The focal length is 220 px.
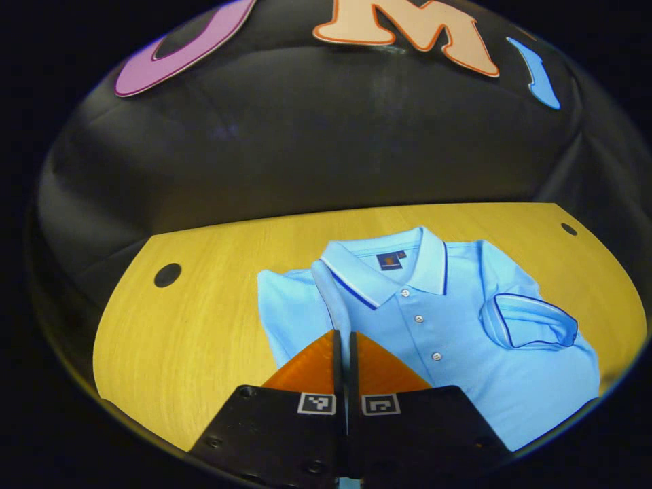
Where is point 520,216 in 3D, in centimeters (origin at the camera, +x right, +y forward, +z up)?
(39.6, 31.0, 6.9)

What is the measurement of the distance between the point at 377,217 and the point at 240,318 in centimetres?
26.3

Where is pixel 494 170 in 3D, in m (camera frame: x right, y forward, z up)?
(0.329, 0.311, 0.174)

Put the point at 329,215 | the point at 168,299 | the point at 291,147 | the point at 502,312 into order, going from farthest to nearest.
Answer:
1. the point at 329,215
2. the point at 291,147
3. the point at 168,299
4. the point at 502,312

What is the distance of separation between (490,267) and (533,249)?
0.14m

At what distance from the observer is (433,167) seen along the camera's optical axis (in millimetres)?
312

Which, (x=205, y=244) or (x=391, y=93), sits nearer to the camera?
(x=391, y=93)

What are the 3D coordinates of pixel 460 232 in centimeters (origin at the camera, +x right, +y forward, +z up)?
(20.8, 29.0, 2.2)

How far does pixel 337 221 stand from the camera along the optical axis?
0.34 metres

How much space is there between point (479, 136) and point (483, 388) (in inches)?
16.33

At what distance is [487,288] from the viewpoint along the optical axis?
189 mm

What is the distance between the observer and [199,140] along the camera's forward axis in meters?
0.25

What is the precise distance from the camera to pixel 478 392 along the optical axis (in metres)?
0.10

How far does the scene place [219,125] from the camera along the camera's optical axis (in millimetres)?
241

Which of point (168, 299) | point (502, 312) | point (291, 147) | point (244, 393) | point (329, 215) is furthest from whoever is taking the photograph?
point (329, 215)

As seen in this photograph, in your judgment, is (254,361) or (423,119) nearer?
(254,361)

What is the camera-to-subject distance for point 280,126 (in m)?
0.26

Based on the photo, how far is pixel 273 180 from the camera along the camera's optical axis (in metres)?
0.32

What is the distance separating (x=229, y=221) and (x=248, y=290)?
0.19m

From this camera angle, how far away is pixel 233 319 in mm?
200

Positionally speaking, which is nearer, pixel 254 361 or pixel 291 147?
pixel 254 361

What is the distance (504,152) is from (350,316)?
442 millimetres

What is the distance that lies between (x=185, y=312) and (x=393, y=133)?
390mm
